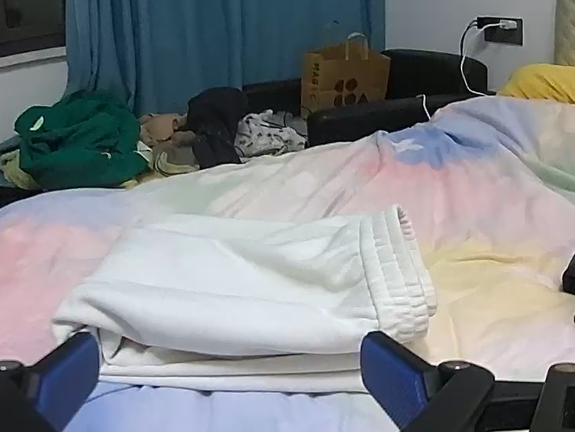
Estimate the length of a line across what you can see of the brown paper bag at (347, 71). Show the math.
True size ~ 31.1 cm
Opposite edges: (300, 80), (390, 63)
Apparent size = sqrt((390 - 300)**2 + (80 - 63)**2) = 92 px
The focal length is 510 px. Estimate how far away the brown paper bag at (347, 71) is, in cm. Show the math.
Depth = focal length * true size / apparent size = 510 * 31.1 / 92 = 172.4 cm
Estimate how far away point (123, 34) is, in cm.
161.4
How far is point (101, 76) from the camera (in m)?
1.632
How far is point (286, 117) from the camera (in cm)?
169.3
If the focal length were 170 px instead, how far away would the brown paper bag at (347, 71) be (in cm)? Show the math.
Depth = focal length * true size / apparent size = 170 * 31.1 / 92 = 57.5 cm
